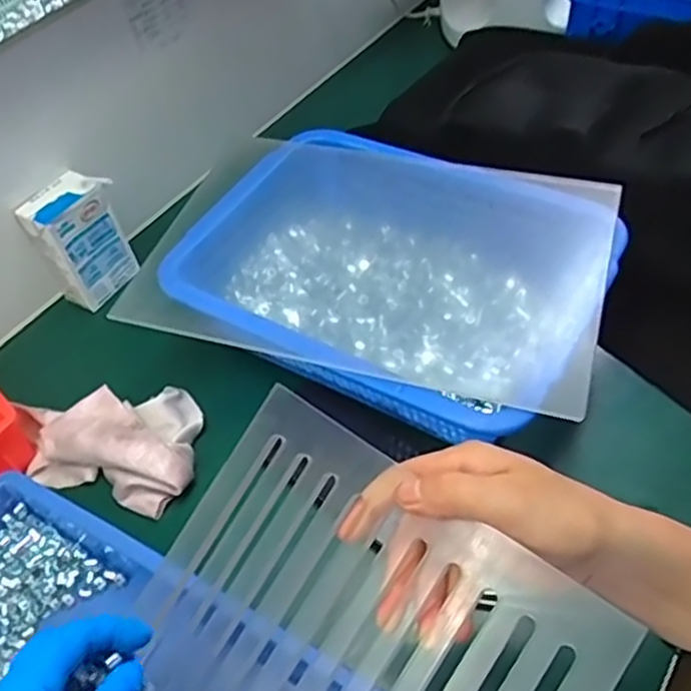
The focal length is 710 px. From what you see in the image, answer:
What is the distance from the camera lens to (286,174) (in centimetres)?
64.2

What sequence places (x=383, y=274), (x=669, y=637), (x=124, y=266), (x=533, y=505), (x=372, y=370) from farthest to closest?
1. (x=124, y=266)
2. (x=383, y=274)
3. (x=372, y=370)
4. (x=669, y=637)
5. (x=533, y=505)

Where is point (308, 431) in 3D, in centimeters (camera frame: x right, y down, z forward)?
(-1.9, 4.5, 37.3)

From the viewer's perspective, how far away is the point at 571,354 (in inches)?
18.48

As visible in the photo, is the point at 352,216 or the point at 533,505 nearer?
the point at 533,505

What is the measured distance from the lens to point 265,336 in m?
0.489

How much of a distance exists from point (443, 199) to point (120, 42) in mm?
319

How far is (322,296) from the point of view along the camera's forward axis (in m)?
0.593

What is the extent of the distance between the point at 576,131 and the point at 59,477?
0.519 m

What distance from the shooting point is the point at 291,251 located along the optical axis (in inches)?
24.23

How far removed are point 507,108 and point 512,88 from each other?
0.021m

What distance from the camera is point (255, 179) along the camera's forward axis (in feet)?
2.060

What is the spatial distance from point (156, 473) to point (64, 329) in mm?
257

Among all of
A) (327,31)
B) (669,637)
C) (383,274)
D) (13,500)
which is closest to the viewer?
(669,637)

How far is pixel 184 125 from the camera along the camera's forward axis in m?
0.677

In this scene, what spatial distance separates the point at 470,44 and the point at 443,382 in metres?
0.517

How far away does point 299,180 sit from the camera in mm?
647

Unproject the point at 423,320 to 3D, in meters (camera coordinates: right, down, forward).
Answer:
(0.064, -0.020, 0.585)

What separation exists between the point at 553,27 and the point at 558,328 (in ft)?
1.913

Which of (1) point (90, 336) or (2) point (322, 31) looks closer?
(1) point (90, 336)

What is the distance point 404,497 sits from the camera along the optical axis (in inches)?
13.02

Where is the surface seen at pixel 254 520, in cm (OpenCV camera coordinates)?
(-5.2, 10.0, 40.4)

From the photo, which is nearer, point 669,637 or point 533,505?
point 533,505
